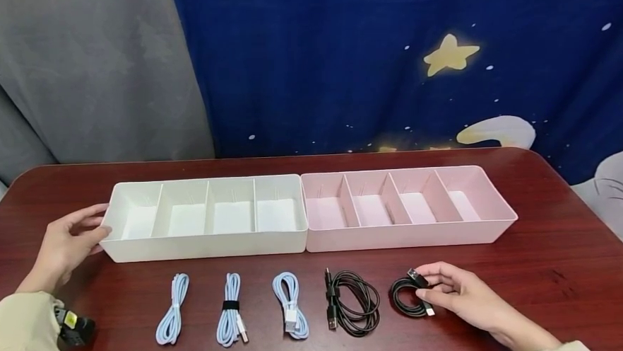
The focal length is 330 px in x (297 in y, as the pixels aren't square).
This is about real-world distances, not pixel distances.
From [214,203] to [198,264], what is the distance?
11.6 cm

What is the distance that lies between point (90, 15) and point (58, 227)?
0.305m

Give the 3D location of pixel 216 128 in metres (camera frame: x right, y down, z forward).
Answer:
(-0.168, -0.092, 0.575)

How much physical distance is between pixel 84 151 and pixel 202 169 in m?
0.228

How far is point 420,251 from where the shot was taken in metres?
0.526

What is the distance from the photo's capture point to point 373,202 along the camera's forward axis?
574 millimetres

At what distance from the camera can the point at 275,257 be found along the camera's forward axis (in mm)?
493

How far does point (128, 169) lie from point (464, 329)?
610 mm

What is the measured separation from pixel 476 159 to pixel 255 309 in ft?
1.714

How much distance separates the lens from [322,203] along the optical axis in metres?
0.569

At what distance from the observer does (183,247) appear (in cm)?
47.6

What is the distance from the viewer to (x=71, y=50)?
43.6cm

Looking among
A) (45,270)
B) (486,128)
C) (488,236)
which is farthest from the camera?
(486,128)

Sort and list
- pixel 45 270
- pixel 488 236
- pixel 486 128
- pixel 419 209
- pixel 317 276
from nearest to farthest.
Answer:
pixel 45 270
pixel 317 276
pixel 488 236
pixel 419 209
pixel 486 128

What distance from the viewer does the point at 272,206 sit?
1.797ft

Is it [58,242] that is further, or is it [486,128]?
[486,128]

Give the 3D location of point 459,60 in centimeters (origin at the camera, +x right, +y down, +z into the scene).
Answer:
(22.2, -19.2, 53.7)

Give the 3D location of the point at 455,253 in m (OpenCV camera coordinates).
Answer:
(0.211, 0.129, 0.522)

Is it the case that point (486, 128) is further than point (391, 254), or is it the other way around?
point (486, 128)

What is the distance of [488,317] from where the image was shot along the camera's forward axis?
38.0 cm

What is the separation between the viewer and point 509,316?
0.377 m

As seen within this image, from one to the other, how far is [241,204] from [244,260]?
0.354ft

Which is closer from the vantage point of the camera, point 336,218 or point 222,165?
point 336,218
